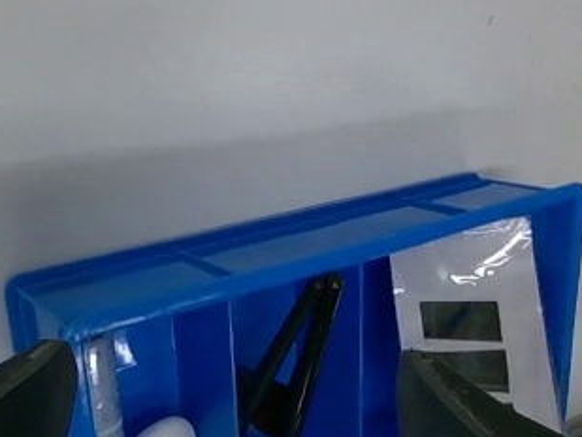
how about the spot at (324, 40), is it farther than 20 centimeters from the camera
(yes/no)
Yes.

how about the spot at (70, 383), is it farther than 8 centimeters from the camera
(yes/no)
Yes.

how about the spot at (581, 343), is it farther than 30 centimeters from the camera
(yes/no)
Yes.

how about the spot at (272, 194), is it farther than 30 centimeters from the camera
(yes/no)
Yes.

